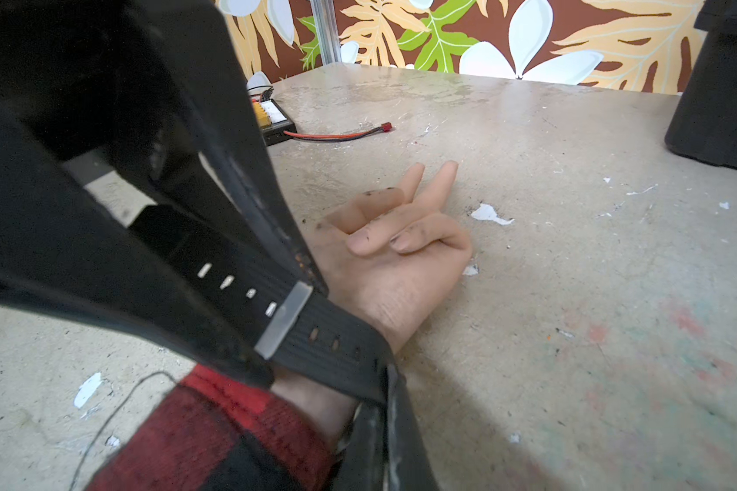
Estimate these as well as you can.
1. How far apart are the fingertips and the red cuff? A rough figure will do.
39mm
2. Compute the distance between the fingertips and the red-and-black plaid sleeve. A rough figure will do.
46mm
